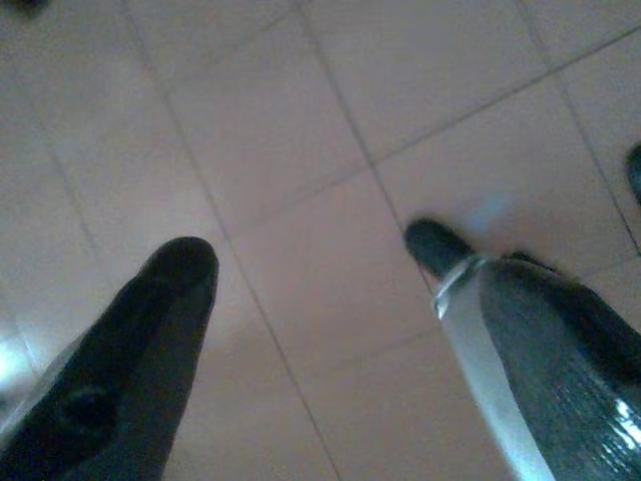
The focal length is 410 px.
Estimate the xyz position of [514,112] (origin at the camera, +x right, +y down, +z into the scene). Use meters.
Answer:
(0.272, -0.183, 0.580)

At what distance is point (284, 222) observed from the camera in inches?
27.72

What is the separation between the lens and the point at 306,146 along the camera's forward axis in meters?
0.67

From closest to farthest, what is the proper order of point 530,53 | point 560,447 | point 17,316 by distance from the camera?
point 560,447, point 530,53, point 17,316

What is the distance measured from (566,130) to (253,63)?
0.49m

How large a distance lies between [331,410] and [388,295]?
25.2 centimetres

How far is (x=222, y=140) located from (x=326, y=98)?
19.6 cm

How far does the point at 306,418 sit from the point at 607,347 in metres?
0.77

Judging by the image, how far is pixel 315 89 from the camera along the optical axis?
2.140 feet

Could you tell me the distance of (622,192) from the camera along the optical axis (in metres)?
0.56

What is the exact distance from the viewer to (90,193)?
80.2 centimetres

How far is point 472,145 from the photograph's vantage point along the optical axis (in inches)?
23.71

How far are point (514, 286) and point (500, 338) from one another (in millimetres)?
14

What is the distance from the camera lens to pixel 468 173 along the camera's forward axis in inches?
23.99

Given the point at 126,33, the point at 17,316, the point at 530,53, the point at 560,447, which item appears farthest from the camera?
the point at 17,316

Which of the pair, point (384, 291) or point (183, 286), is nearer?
point (183, 286)

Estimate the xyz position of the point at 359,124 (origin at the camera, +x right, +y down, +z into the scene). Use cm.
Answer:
(5.5, -18.2, 64.3)

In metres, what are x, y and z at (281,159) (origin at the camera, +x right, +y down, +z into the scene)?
(-0.071, -0.136, 0.687)

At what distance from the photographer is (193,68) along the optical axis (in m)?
0.70

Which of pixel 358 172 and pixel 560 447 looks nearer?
pixel 560 447

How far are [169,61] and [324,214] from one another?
1.261ft

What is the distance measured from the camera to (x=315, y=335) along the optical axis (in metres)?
0.73

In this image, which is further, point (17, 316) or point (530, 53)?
point (17, 316)
